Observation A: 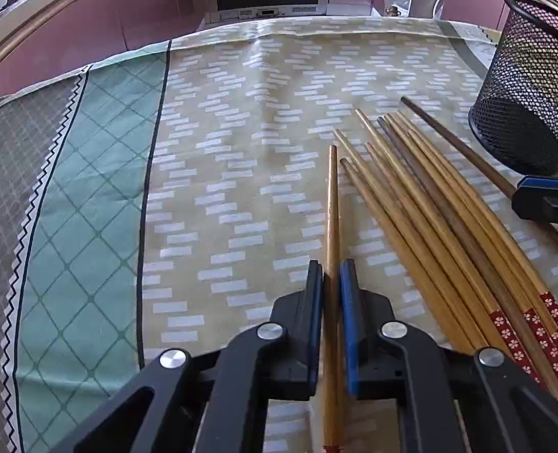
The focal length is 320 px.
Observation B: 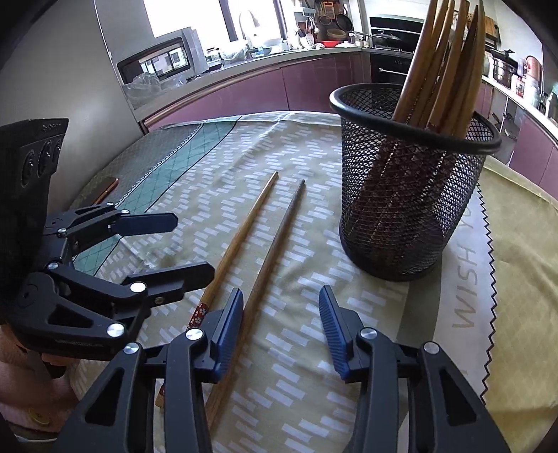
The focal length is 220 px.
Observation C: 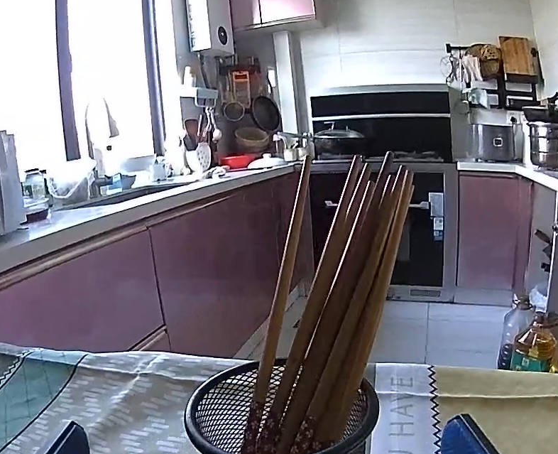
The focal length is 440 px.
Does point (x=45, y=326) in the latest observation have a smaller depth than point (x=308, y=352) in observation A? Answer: No.
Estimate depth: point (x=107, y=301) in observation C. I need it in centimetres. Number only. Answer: 101.8
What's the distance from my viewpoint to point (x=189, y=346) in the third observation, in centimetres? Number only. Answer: 139.8
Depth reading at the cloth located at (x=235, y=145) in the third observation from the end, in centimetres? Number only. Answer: 18.0
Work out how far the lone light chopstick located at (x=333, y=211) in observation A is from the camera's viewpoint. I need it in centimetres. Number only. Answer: 14.4
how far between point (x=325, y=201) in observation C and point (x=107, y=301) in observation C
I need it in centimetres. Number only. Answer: 159.9
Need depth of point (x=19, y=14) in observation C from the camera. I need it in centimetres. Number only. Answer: 142.1
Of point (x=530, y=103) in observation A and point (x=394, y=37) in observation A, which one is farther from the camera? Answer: point (x=394, y=37) in observation A
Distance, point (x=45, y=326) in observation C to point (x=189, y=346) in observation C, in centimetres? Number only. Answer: 64.8
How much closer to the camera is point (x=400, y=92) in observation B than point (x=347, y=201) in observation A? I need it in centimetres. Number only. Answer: 4.9
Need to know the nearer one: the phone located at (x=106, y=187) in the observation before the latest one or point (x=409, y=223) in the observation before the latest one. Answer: point (x=409, y=223) in the observation before the latest one
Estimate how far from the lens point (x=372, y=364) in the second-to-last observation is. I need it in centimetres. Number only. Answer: 5.8
